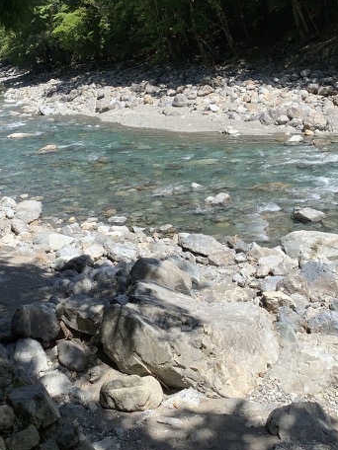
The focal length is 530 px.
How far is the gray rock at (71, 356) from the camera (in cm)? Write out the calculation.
Edge pixels: (57, 356), (90, 356)
Actual size ≈ 30.1 cm
Size in the image = 90 - 57 = 33 px
Depth = focal length · actual size / size in the image = 530 · 30.1 / 33 = 483.4 cm
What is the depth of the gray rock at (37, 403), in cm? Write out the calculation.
Edge pixels: (20, 386), (48, 427)
Actual size ≈ 28.4 cm
Size in the image = √((48 - 20)² + (427 - 386)²) = 50 px
Depth = focal length · actual size / size in the image = 530 · 28.4 / 50 = 301.0 cm
